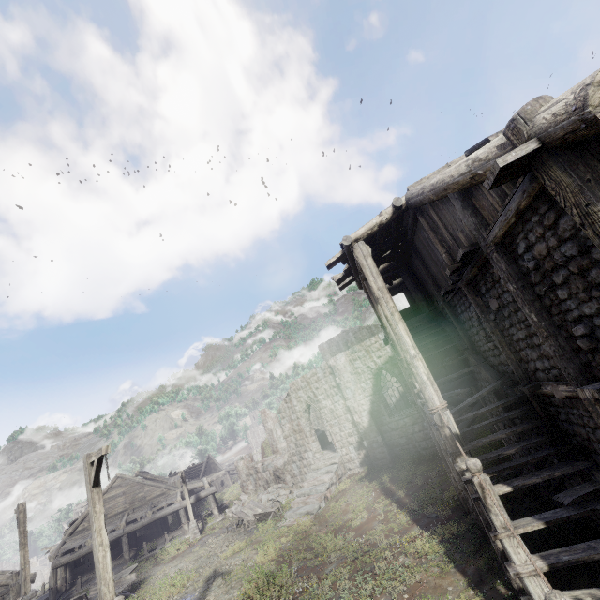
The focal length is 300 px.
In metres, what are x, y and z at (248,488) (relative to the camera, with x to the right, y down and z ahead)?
(-4.47, 16.51, 26.22)

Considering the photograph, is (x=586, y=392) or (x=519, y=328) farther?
(x=519, y=328)

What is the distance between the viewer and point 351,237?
921cm

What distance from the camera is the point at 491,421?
719 cm

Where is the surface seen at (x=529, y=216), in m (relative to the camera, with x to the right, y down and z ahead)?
(3.39, -1.24, 4.43)

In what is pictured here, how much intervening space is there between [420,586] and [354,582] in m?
2.22

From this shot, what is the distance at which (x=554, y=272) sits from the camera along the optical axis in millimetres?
4379

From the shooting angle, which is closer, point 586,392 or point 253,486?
point 586,392

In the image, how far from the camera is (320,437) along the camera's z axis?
2680cm

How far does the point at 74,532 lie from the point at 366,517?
24.9 meters

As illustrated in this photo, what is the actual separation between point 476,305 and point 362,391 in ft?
45.1

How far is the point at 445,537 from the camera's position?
371 inches

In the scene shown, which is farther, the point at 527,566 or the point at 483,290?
the point at 483,290

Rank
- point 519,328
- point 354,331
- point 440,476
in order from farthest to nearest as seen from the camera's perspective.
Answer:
point 354,331 → point 440,476 → point 519,328

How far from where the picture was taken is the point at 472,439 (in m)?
15.7

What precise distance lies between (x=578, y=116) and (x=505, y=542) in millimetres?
6607

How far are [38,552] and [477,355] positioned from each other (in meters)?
116

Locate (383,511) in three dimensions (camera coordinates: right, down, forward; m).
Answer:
(3.98, 10.04, 14.24)

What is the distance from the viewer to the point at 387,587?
8.12m

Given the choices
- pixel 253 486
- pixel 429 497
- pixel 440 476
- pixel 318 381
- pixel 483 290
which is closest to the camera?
pixel 483 290

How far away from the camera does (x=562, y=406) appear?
587 cm

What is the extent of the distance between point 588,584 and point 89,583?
29.7 m

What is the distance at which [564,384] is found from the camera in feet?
17.4
